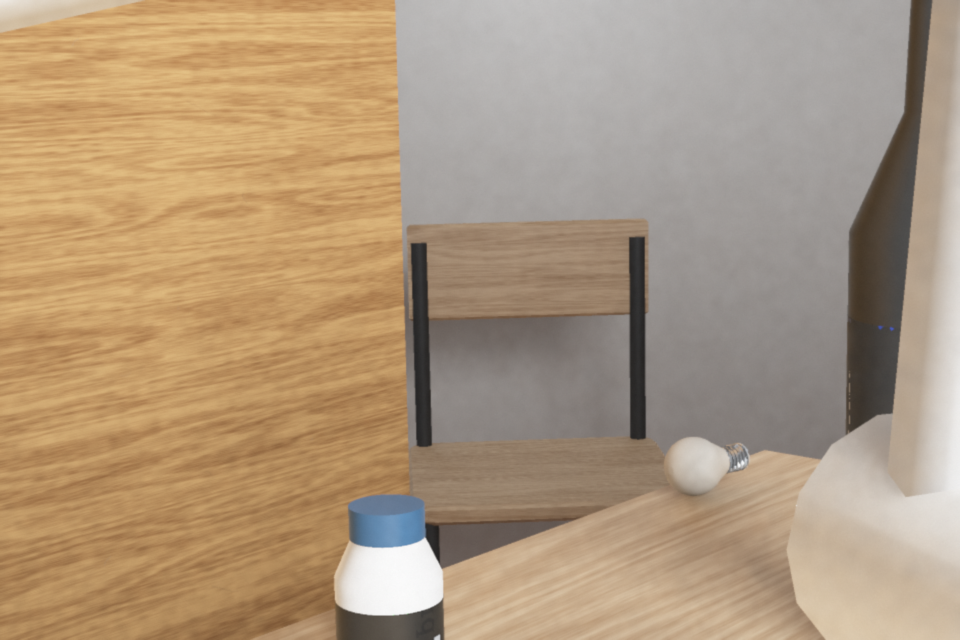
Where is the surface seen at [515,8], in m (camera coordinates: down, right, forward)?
(-0.637, 0.073, 3.403)

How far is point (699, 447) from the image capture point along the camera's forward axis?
97.9cm

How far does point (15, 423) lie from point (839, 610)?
699mm

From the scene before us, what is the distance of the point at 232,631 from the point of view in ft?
3.98

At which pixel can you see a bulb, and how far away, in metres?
(702,464), 0.974 metres

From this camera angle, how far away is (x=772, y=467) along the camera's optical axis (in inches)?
41.43

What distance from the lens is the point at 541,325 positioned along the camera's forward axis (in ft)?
11.53

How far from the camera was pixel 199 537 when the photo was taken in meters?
1.18

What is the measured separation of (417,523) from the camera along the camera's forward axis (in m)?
0.64

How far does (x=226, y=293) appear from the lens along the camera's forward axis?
1178 mm

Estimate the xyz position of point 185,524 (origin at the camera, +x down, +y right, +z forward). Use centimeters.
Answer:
(14.4, -20.7, 117.0)

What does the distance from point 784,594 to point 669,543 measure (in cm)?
9.8

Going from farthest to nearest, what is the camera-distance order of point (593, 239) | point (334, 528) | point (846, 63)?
1. point (846, 63)
2. point (593, 239)
3. point (334, 528)

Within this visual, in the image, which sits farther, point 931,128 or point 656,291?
point 656,291

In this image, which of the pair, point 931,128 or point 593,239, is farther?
point 593,239

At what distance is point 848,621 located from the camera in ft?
1.58

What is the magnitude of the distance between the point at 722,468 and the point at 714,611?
7.92 inches

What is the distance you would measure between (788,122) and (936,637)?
3119 millimetres
